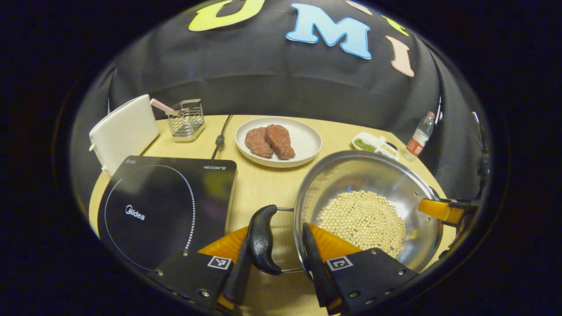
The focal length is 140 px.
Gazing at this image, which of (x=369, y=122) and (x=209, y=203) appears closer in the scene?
(x=209, y=203)

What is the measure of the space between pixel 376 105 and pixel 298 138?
49.6 cm

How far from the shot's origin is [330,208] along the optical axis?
199 millimetres

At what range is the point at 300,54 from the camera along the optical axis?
0.363 metres

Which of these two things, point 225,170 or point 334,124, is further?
point 334,124

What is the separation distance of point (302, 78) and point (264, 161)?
1.341 ft

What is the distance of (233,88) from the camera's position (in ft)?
1.436

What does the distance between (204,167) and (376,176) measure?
30.4 cm

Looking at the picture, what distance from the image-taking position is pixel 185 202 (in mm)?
136

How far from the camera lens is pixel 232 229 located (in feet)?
0.550

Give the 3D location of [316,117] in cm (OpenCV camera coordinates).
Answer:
(15.3, -21.2, 56.7)

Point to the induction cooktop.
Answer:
[163,206]

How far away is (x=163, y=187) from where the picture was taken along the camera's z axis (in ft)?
0.474

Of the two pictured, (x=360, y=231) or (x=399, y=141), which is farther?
(x=399, y=141)

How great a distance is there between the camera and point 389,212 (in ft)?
0.621

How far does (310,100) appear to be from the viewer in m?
0.507

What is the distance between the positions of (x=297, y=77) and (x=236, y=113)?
28.9 centimetres

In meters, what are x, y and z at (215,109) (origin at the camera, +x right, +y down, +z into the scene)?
(-0.263, -0.234, 0.488)
